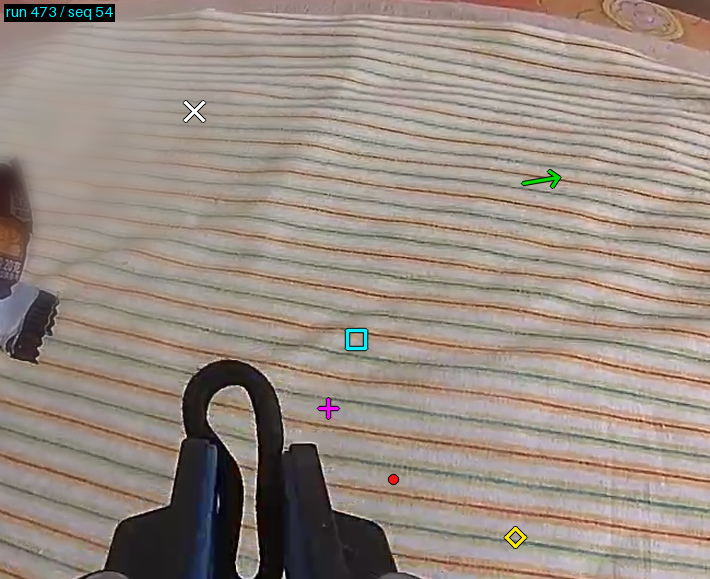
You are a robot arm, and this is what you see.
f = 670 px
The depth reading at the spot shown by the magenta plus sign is 8 in.
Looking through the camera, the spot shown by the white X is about 12 in away.
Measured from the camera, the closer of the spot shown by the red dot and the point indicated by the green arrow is the spot shown by the red dot.
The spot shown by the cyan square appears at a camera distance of 9 in.
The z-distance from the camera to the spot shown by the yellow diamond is 7 in.
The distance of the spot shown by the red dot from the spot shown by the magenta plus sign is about 1 in.
